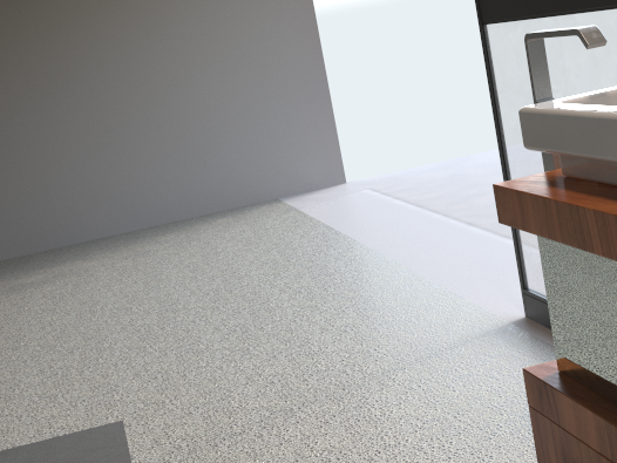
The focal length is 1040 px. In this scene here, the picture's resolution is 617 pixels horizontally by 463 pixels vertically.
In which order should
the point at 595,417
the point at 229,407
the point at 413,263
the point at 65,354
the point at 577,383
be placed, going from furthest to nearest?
the point at 413,263, the point at 65,354, the point at 229,407, the point at 577,383, the point at 595,417

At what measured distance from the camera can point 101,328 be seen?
14.6 feet

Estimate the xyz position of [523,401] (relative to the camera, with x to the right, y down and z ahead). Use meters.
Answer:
(0.58, 0.46, 2.87)

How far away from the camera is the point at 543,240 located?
2115 millimetres

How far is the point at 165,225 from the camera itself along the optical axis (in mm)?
6818

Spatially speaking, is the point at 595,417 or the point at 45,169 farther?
the point at 45,169

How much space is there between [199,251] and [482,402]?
10.0ft

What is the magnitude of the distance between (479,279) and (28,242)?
3.57 m

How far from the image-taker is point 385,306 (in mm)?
4014

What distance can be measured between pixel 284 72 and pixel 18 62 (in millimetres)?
1748

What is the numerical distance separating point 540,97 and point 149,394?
1.77 metres

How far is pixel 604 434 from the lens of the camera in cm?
194

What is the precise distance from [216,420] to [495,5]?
5.03ft

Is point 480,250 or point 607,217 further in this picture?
point 480,250

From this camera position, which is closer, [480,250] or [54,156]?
[480,250]

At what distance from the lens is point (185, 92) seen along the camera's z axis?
22.3 ft

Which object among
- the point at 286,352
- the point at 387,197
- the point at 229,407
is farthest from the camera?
the point at 387,197

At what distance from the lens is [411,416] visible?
9.52 feet

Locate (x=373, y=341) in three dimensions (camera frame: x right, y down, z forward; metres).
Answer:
(0.22, 0.38, 3.61)

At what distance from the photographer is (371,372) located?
3315 millimetres

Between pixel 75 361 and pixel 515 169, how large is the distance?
649cm

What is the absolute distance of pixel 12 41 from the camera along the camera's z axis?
6.49 metres

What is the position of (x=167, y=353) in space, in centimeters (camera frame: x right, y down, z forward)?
(-53, 46, 392)
